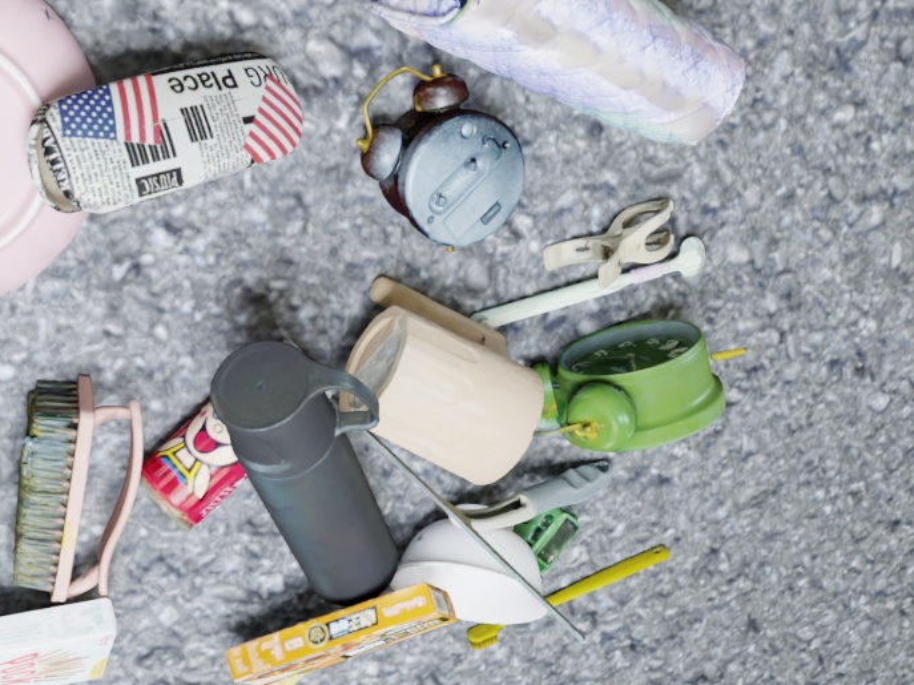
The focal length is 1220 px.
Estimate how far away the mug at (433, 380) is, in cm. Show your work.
Edge pixels: (355, 341), (534, 431)
Actual span parallel to the image plane ≈ 12.9 cm
Apparent span = √((534 − 355)² + (431 − 341)²) = 200 px
Distance from the camera = focal length × actual span ÷ apparent span = 1220 × 12.9 ÷ 200 = 78.7 cm
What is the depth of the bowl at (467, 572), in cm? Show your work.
Edge pixels: (389, 586), (546, 611)
Actual span parallel to the image plane ≈ 11.8 cm
Apparent span = √((546 − 389)² + (611 − 586)²) = 159 px
Distance from the camera = focal length × actual span ÷ apparent span = 1220 × 11.8 ÷ 159 = 90.5 cm
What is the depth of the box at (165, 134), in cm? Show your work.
Edge pixels: (31, 175), (296, 92)
Actual span parallel to the image plane ≈ 15.0 cm
Apparent span = √((296 − 31)² + (175 − 92)²) = 278 px
Distance from the camera = focal length × actual span ÷ apparent span = 1220 × 15.0 ÷ 278 = 65.8 cm
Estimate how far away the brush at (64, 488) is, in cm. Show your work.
Edge pixels: (87, 374), (60, 603)
Actual span parallel to the image plane ≈ 14.4 cm
Apparent span = √((87 − 60)² + (603 − 374)²) = 231 px
Distance from the camera = focal length × actual span ÷ apparent span = 1220 × 14.4 ÷ 231 = 76.1 cm
